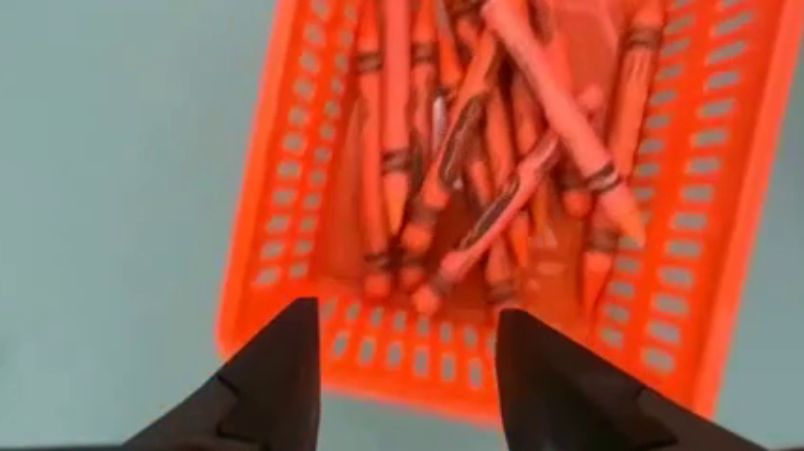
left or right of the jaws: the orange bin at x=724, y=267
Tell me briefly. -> Right.
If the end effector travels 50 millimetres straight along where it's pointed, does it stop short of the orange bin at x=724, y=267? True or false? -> false
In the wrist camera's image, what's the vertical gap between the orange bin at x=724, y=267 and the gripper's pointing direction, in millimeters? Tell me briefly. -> Go 2 millimetres up.
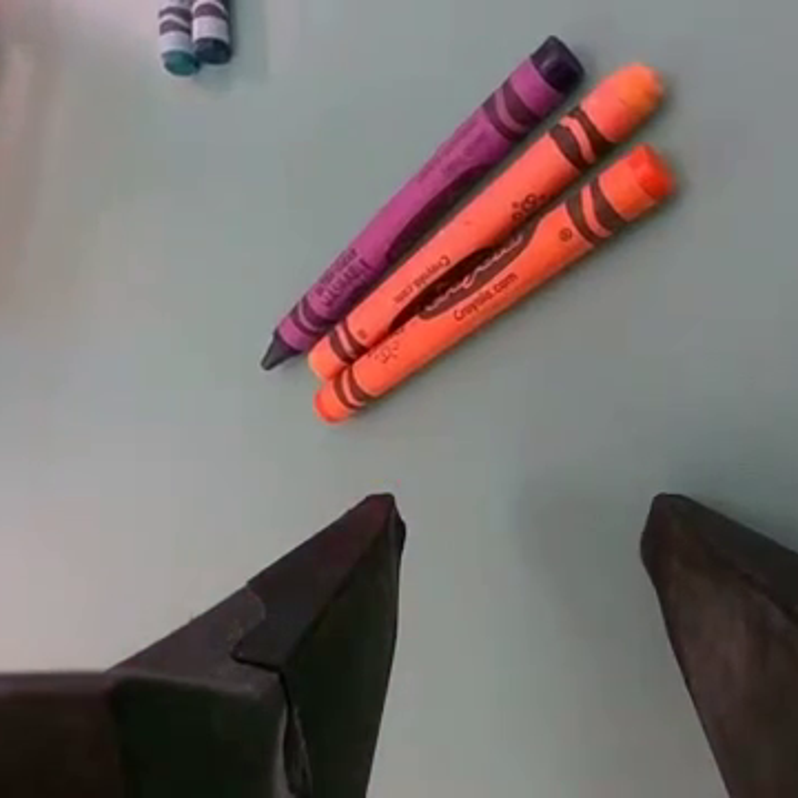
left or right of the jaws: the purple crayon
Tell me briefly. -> Left.
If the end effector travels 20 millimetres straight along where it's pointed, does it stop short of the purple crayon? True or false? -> true
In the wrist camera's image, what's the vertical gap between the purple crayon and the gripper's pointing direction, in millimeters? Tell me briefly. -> Go 47 millimetres up.
